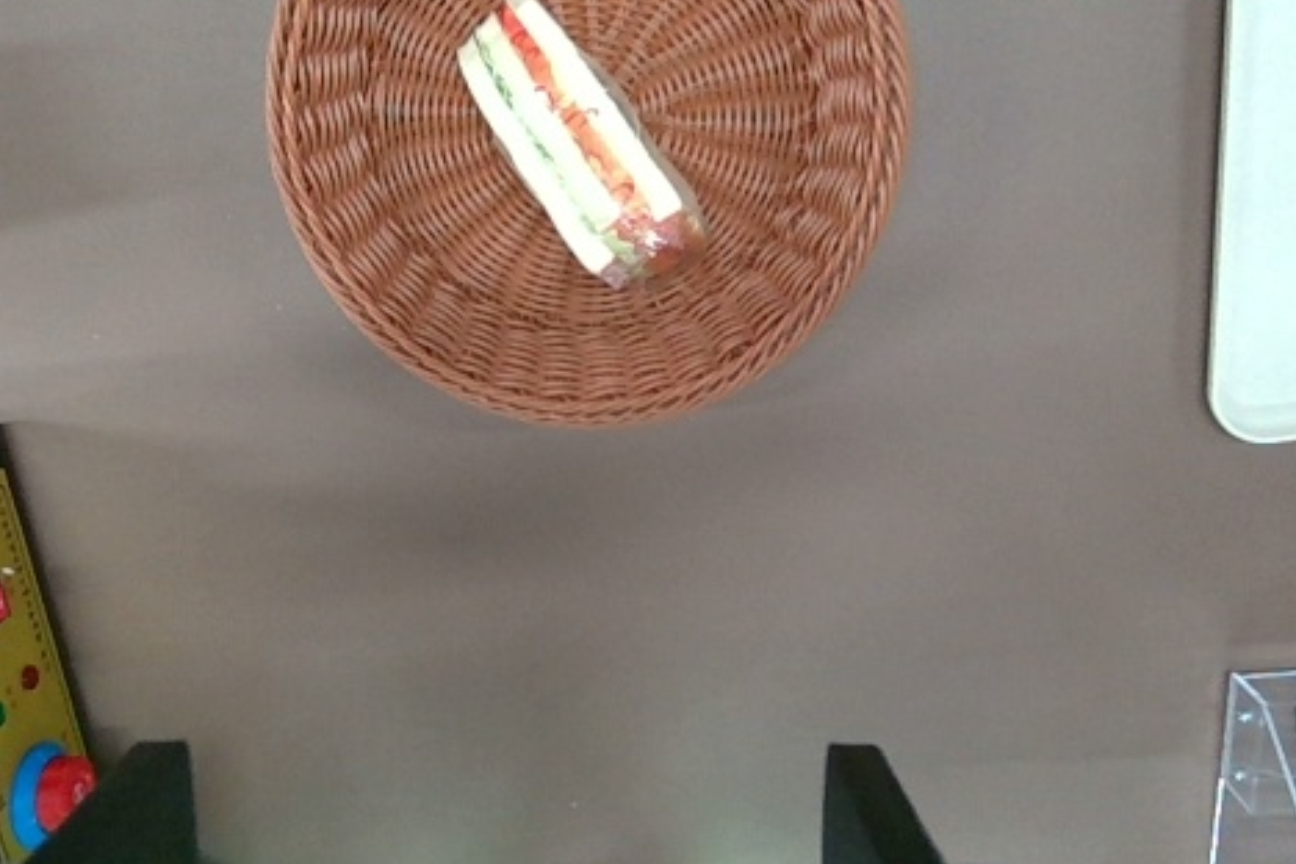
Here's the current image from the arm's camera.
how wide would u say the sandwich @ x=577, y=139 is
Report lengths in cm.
5.1 cm
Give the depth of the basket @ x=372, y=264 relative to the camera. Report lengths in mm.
530 mm
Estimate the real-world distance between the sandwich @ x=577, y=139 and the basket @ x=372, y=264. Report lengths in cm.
13.8 cm
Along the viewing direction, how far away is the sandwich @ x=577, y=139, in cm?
44.7 cm
